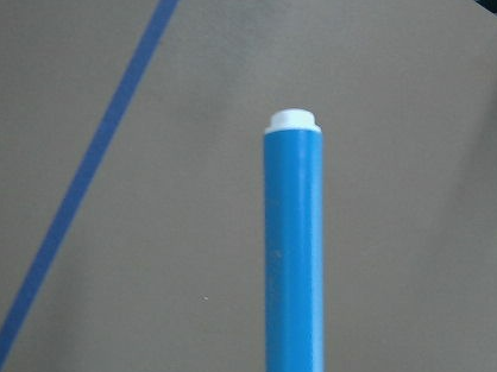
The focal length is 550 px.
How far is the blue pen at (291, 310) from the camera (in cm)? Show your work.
True size: about 1.4 cm
Edges: (266, 311), (321, 310)
Size in pixels = sqrt((321 - 266)^2 + (311 - 310)^2) = 55 px
Distance = focal length * true size / size in pixels = 550 * 1.4 / 55 = 14.0 cm
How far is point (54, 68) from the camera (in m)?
0.312
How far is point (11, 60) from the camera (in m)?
0.305
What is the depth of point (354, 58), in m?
0.362
